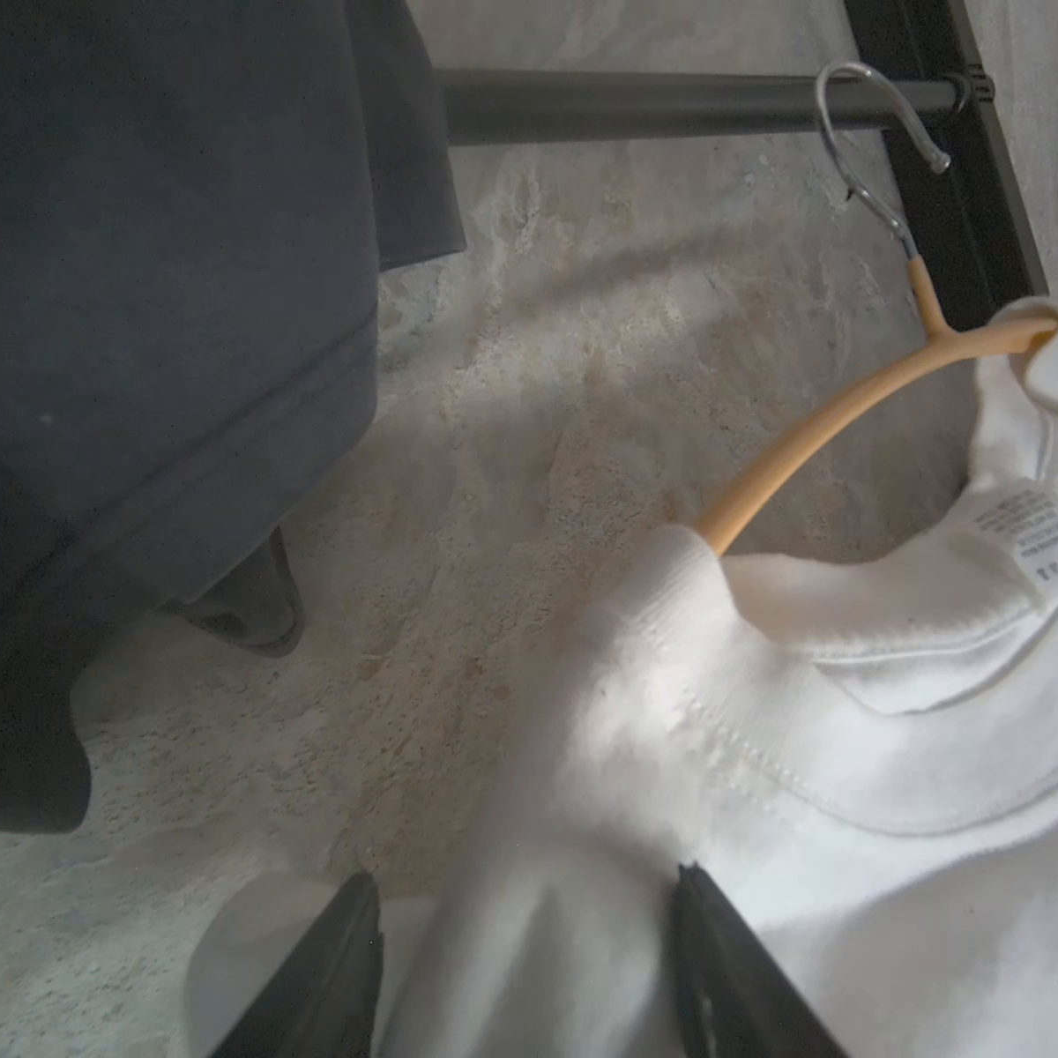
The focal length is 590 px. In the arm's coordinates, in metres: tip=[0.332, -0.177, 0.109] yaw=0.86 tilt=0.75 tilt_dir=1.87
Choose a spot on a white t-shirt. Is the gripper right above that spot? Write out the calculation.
White t-shirt: pixel (1019, 795)
Going straight down, the gripper lands at: (529, 889)
Offset right in the image ≈ 0.098 m
Offset up in the image ≈ 0.008 m
Image right, in the arm's axes = (cos(yaw), sin(yaw)) = (cos(0.86), sin(0.86)) = (0.652, 0.758)
Image up, in the arm's axes = (-sin(yaw), cos(yaw)) = (-0.758, 0.652)
Move = offset right × image right + offset up × image up = 0.098 × (0.652, 0.758) + 0.008 × (-0.758, 0.652) = (0.058, 0.080) m
Goal = tip + move = (0.332, -0.177) + (0.058, 0.080) = (0.390, -0.097) m
Length of the move = √(0.058² + 0.080²) = 0.099 m
Lined up (within 0.02 m)? 0.099 ≥ 0.02, so no
